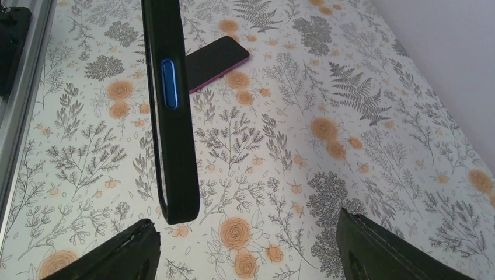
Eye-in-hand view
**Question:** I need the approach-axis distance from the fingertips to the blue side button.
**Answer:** 16 millimetres

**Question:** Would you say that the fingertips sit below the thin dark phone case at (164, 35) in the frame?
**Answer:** Yes

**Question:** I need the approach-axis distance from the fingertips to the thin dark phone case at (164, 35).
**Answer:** 27 millimetres

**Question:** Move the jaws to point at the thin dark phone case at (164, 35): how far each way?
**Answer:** Left 34 millimetres / up 68 millimetres

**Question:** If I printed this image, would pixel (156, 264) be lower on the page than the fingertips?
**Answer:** Yes

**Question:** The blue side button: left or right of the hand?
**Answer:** Left

